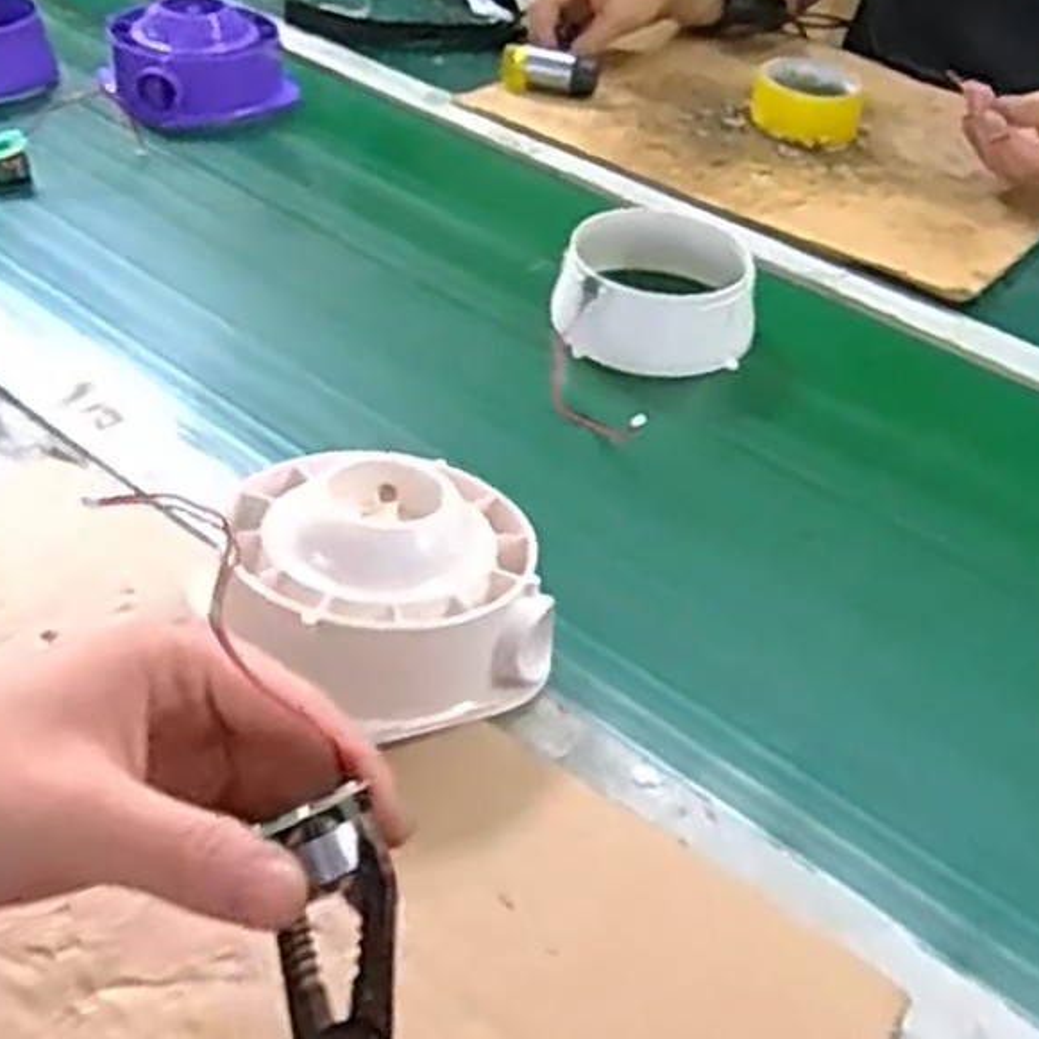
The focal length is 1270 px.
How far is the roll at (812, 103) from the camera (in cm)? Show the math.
Endpoints: (748, 103), (863, 103)
Actual span ≈ 9.8 cm
Span in pixels = 863 - 748 = 115 px
Distance = focal length × actual span / span in pixels = 1270 × 9.8 / 115 = 108.2 cm
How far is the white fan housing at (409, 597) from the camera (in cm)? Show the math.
Endpoints: (223, 599), (554, 599)
Actual span ≈ 13.7 cm
Span in pixels = 554 - 223 = 331 px
Distance = focal length × actual span / span in pixels = 1270 × 13.7 / 331 = 52.6 cm
